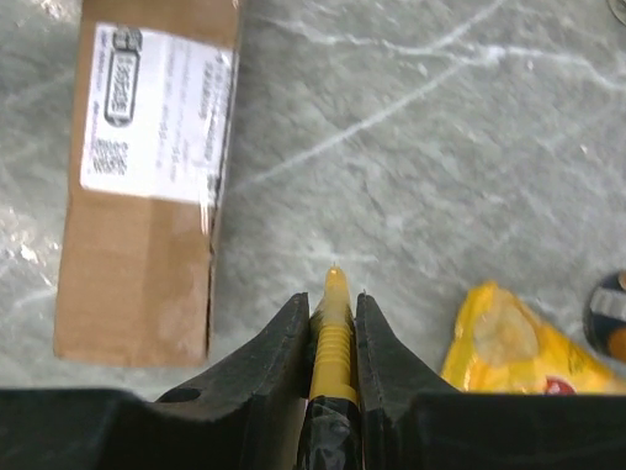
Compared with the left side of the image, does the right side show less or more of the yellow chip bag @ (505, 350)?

more

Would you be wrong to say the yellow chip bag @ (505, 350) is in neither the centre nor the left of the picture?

no

